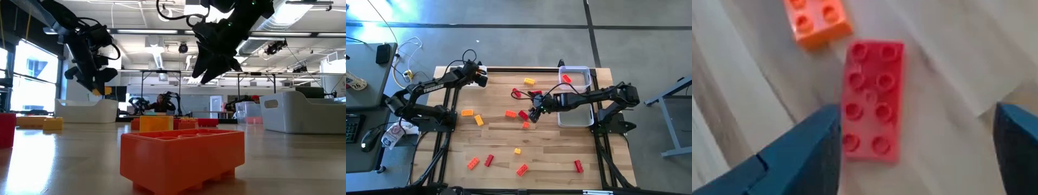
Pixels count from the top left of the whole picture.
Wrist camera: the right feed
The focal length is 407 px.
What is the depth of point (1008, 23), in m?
0.239
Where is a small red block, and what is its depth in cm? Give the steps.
Position in the image: (873, 100)
Edges: (867, 158), (877, 41)
Span in the image = √((877 − 867)² + (158 − 41)²) = 117 px
Real span ≈ 6.3 cm
Depth = focal length × real span ÷ span in the image = 407 × 6.3 ÷ 117 = 21.9 cm
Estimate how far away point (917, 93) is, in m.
0.233
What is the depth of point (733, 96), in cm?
24.7
